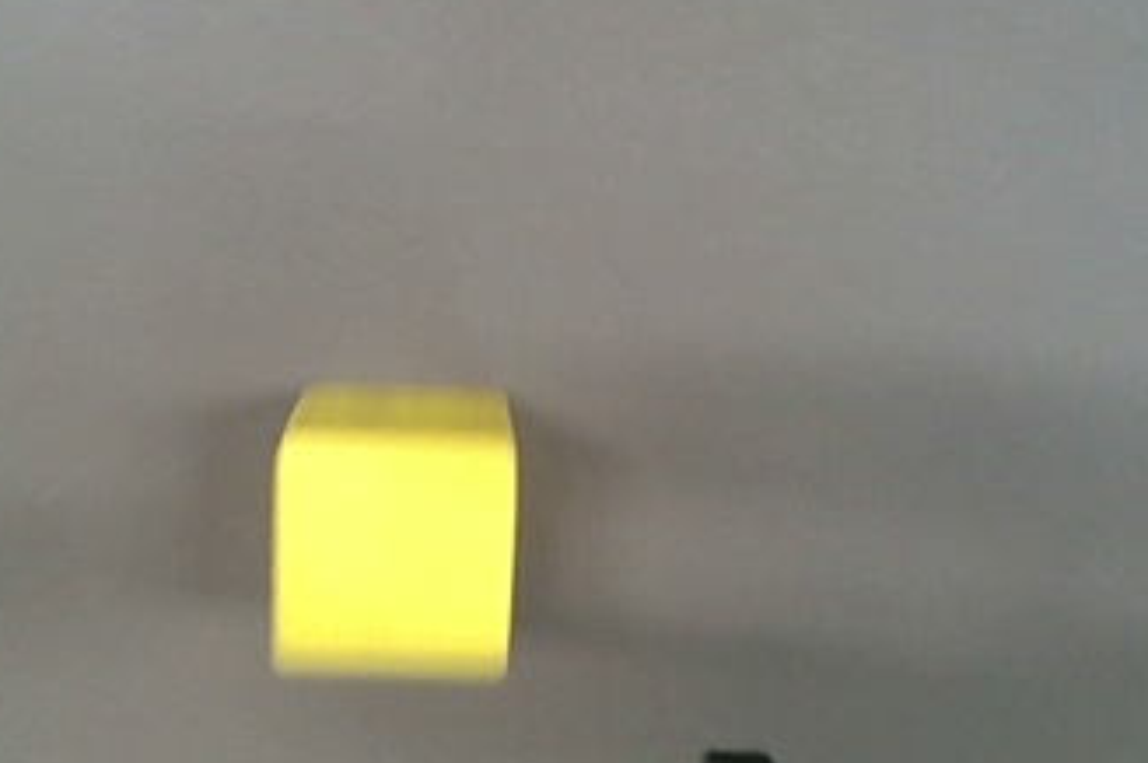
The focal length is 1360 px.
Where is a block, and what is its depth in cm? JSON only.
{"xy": [397, 537], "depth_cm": 27.9}
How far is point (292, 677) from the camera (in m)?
0.336
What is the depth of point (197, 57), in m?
0.316
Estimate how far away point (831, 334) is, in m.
0.319
